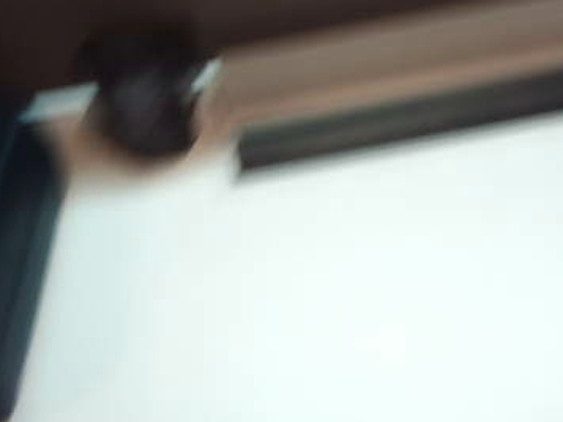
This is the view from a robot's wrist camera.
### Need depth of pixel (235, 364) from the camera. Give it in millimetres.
454

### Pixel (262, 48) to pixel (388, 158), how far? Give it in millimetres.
148

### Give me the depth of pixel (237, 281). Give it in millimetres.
500

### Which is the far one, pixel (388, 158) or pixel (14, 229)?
pixel (388, 158)

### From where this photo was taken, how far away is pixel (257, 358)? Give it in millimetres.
455

